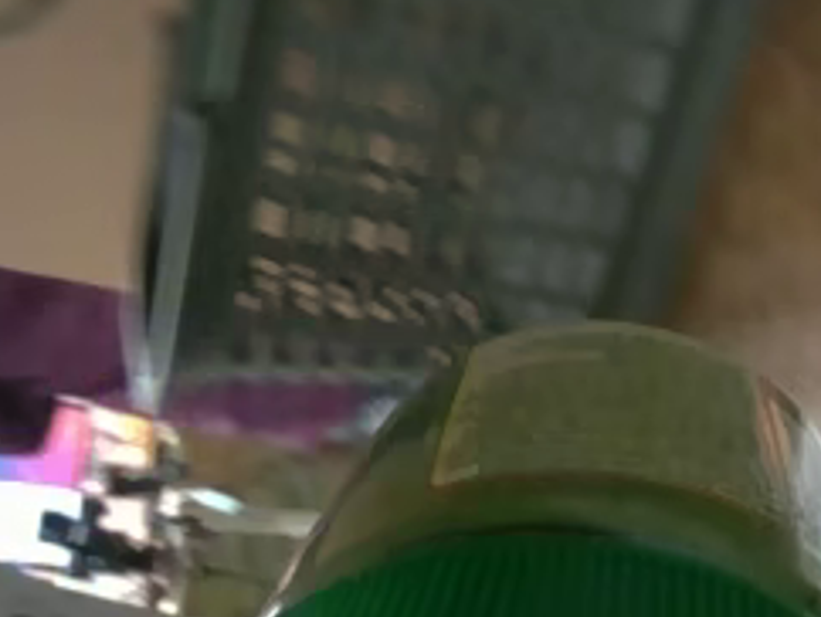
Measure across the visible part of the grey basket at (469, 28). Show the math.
Physical size ≈ 29.1 cm
Edges: (167, 118), (717, 118)
Size in the image = 717 - 167 = 550 px
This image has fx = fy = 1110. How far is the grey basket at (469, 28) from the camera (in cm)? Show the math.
Distance from the camera = focal length · physical size / size in the image = 1110 · 29.1 / 550 = 58.7 cm
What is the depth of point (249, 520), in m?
2.33
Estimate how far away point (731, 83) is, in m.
0.61
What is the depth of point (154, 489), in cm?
243.7
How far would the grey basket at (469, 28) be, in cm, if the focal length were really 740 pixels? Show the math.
Distance from the camera = focal length · physical size / size in the image = 740 · 29.1 / 550 = 39.2 cm
